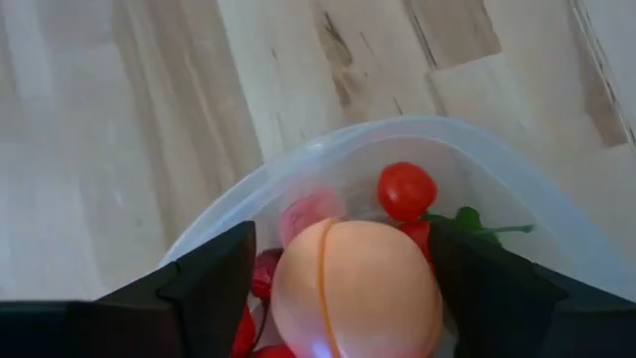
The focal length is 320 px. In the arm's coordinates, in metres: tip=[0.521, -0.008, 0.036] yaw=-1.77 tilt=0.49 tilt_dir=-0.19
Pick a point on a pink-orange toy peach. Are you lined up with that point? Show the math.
Pink-orange toy peach: pixel (356, 297)
Going straight down, the gripper lands at: (350, 239)
Gap right in the picture ≈ 0.000 m
Gap up in the picture ≈ -0.015 m
Picture right, in the arm's axes = (cos(yaw), sin(yaw)) = (cos(-1.77), sin(-1.77)) = (-0.198, -0.980)
Picture up, in the arm's axes = (-sin(yaw), cos(yaw)) = (0.980, -0.198)
Move = gap right · picture right + gap up · picture up = 0.000 · (-0.198, -0.980) + (-0.015) · (0.980, -0.198) = (-0.015, 0.003) m
New position = tip + move = (0.521, -0.008) + (-0.015, 0.003) = (0.506, -0.005) m
Distance to move = √((-0.015)² + 0.003²) = 0.015 m
Lined up (within 0.02 m)? 0.015 < 0.02, so yes
